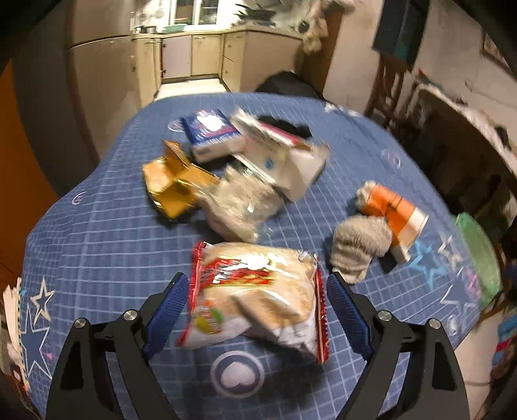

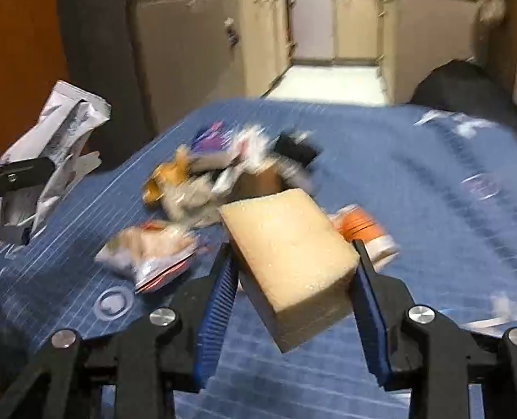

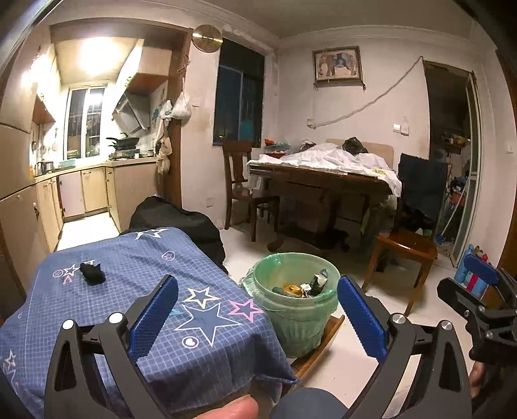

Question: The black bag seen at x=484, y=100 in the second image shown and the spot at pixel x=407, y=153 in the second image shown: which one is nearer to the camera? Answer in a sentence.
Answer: The spot at pixel x=407, y=153 in the second image shown is nearer the lens.

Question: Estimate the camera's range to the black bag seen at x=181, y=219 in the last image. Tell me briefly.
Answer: Depth: 149.1 cm.

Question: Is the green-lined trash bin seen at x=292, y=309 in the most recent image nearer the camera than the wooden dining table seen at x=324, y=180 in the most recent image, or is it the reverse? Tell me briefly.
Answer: Going with the green-lined trash bin.

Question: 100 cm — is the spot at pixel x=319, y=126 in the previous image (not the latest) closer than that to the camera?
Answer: Yes

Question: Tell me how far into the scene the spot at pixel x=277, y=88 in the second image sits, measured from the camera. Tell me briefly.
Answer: 257.0 cm from the camera.

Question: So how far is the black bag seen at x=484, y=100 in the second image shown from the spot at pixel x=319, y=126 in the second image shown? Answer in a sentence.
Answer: It comes to 104.7 cm.

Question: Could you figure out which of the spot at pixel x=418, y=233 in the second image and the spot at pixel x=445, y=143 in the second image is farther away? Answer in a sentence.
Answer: The spot at pixel x=445, y=143 in the second image is further away.

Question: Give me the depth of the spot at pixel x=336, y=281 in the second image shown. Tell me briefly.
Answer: Estimated at 9.8 cm.

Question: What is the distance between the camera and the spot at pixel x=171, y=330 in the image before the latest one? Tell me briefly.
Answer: Depth: 7.4 cm.

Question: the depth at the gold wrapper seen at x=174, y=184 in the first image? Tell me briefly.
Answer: 17.0 cm, roughly.

